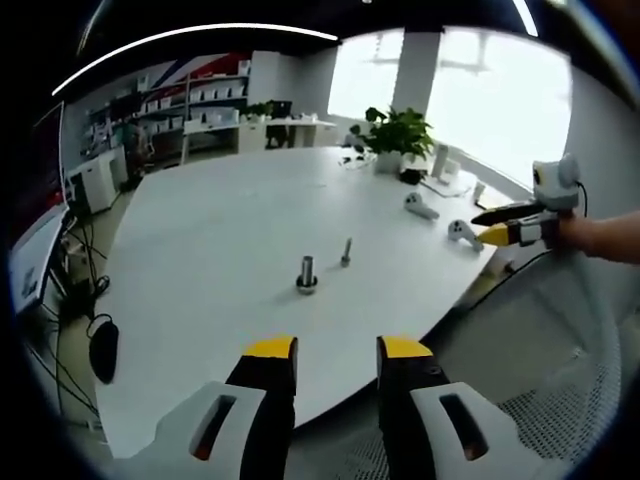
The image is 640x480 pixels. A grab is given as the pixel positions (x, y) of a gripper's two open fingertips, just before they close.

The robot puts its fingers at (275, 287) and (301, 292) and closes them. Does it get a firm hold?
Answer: No

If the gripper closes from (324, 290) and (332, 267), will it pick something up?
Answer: No

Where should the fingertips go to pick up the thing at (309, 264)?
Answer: [[295, 271], [319, 275]]

